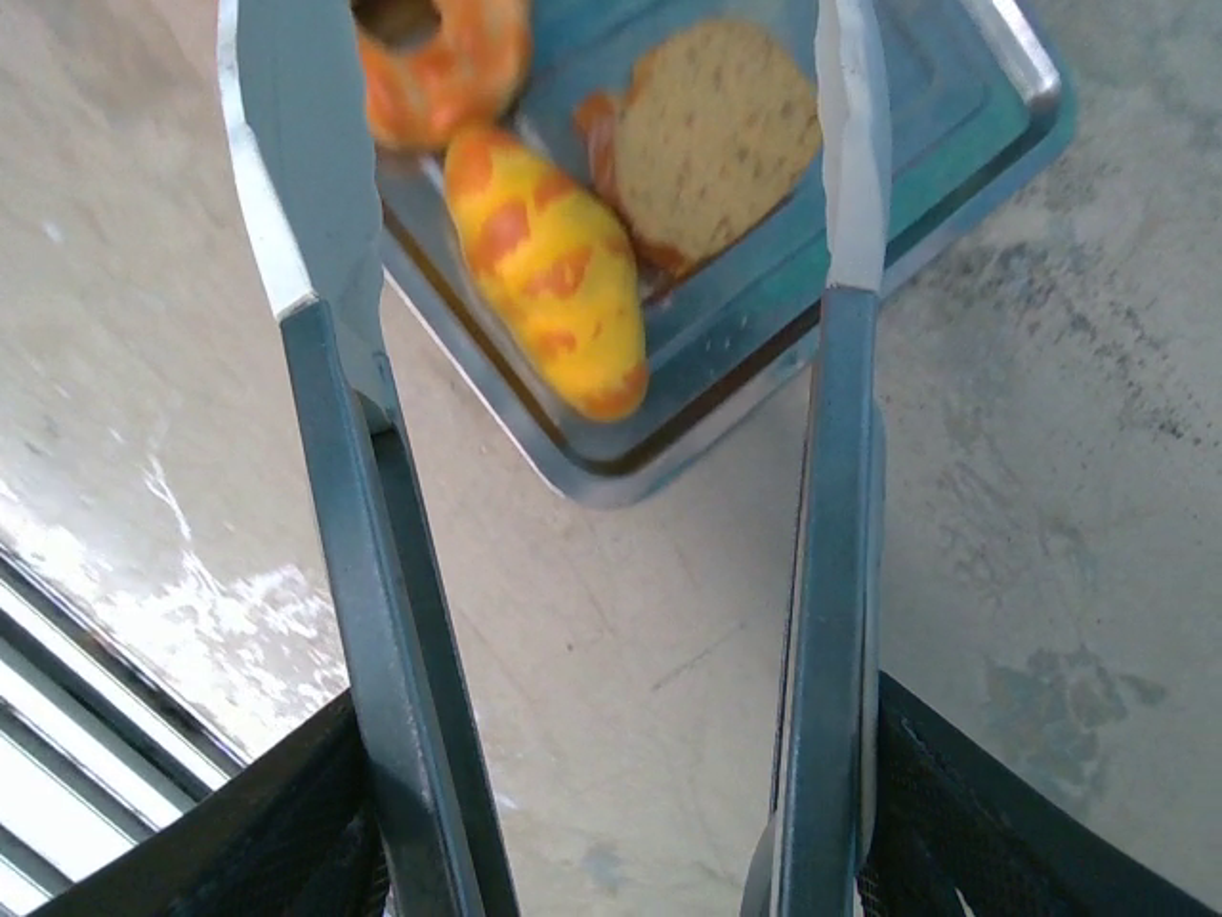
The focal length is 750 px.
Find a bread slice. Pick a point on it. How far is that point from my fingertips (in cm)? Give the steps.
Where the fingertips would meet: at (622, 709), depth ~ 9.6 cm
Bread slice: at (715, 138), depth ~ 32.0 cm
Ahead = object depth - fingertip depth = 32.0 - 9.6 = 22.4 cm
Right of the fingertips ~ 4.3 cm
Down from the fingertips ~ -16.8 cm
Distance = sqrt(ahead**2 + right**2 + down**2) = sqrt(22.4**2 + 4.3**2 + (-16.8)**2) = 28.3 cm
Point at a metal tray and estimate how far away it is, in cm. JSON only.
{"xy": [982, 104], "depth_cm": 38.5}
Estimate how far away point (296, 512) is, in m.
0.295
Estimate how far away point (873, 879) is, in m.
0.082
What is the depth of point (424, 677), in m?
0.080
